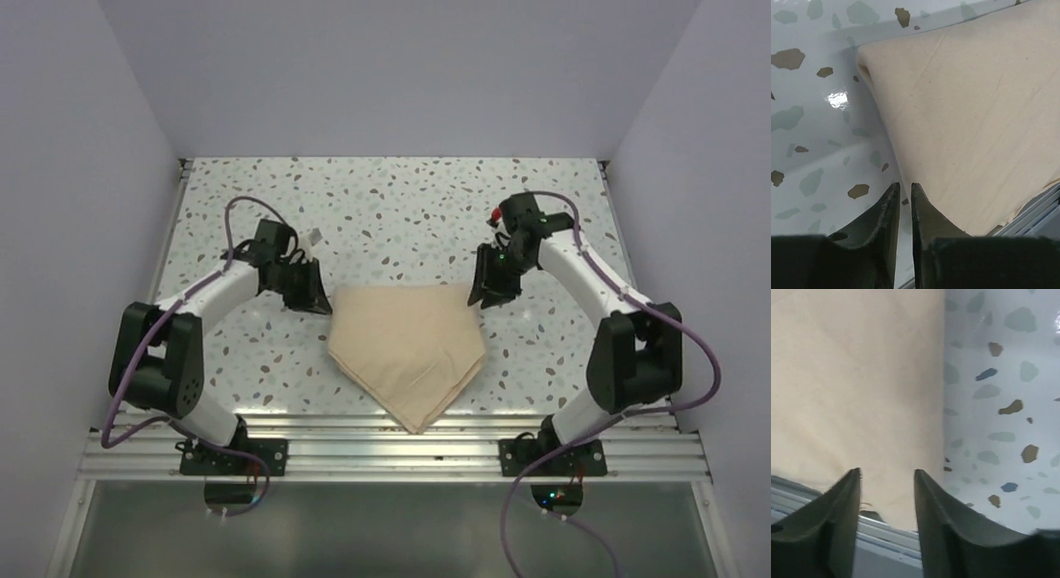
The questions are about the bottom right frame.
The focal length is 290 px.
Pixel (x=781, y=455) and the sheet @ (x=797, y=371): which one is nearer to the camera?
The sheet @ (x=797, y=371).
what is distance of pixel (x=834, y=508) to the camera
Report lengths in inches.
Around 3.5 in.
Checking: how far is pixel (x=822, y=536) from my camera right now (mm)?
It's 69 mm away.
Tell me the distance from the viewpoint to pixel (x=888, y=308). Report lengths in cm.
The camera is 16.1 cm from pixel (x=888, y=308).
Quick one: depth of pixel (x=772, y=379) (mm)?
207 mm, roughly.
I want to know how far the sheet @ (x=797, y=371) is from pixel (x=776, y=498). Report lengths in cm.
I get 32.8 cm.
